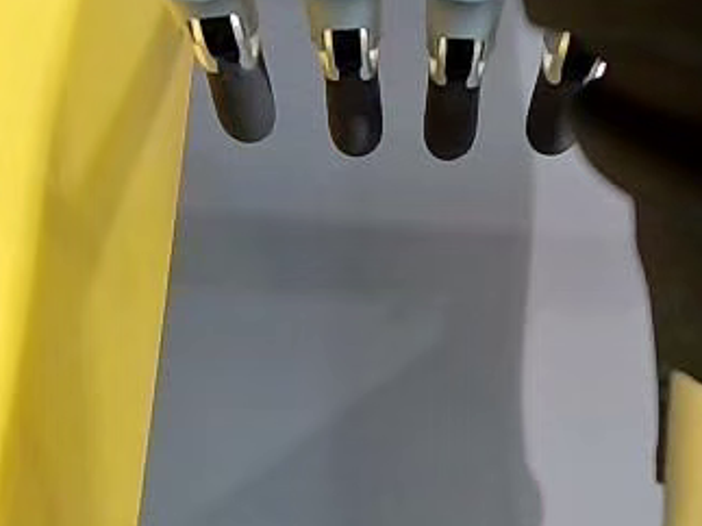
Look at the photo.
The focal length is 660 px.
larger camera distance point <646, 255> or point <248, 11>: Point <248, 11>
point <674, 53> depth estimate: 51 millimetres
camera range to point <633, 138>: 57 millimetres
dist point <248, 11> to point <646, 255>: 110 millimetres
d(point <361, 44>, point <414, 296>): 417 millimetres
